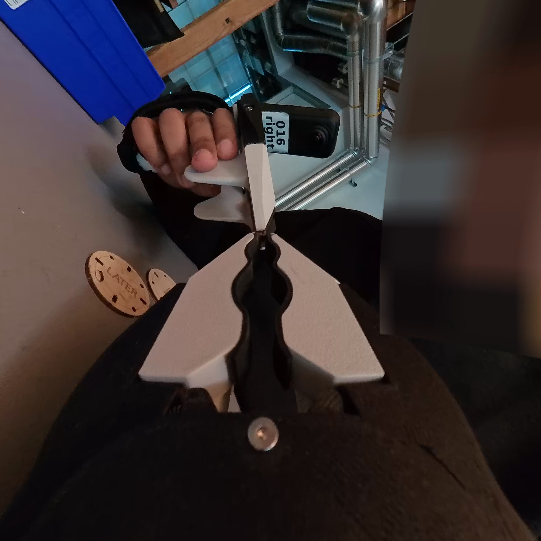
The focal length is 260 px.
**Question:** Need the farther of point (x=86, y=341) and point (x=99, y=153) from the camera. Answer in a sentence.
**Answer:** That would be point (x=99, y=153).

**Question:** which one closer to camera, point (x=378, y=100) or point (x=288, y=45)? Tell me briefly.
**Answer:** Should be point (x=378, y=100).

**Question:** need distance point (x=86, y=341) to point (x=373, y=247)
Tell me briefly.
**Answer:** Looks like 322 mm.

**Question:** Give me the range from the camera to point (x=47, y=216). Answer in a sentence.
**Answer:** Point (x=47, y=216) sits about 151 mm away.

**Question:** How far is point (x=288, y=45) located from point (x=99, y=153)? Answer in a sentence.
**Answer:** I get 4015 mm.

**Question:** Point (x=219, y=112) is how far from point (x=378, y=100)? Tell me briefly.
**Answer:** About 2952 mm, straight-line.

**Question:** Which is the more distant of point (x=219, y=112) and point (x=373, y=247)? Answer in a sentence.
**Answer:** My answer is point (x=373, y=247).

